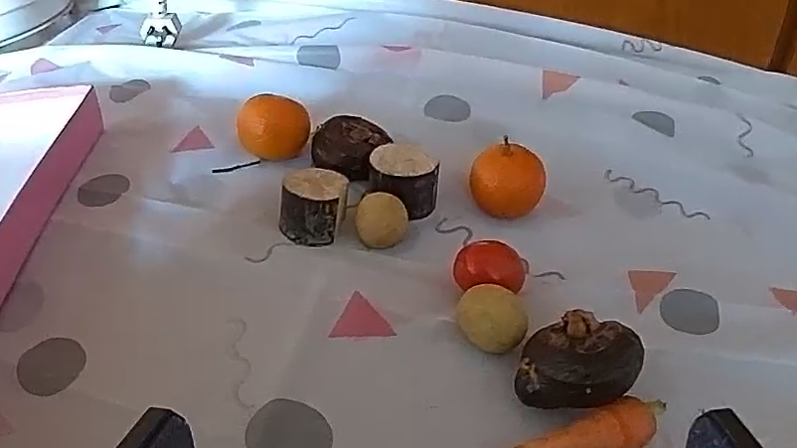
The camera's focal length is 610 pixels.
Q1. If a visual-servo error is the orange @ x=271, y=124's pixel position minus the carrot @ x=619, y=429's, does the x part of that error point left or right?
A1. left

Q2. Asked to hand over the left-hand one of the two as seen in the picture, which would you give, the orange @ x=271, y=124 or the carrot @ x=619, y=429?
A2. the orange

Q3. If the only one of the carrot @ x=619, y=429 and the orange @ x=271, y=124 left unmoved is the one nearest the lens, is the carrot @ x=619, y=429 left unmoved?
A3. yes

